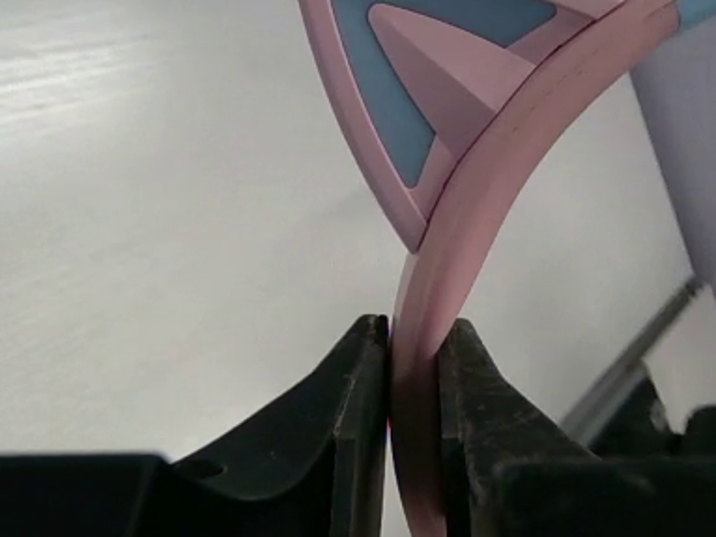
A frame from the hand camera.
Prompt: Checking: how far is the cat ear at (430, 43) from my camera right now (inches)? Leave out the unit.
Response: 4.6

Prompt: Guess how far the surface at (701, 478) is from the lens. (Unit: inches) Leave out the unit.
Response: 1.3

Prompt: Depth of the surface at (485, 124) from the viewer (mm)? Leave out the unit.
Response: 118

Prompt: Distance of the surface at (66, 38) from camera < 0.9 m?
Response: Yes.

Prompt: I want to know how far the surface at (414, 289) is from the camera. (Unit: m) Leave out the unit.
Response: 0.123

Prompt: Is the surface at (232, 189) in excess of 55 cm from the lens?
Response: No.

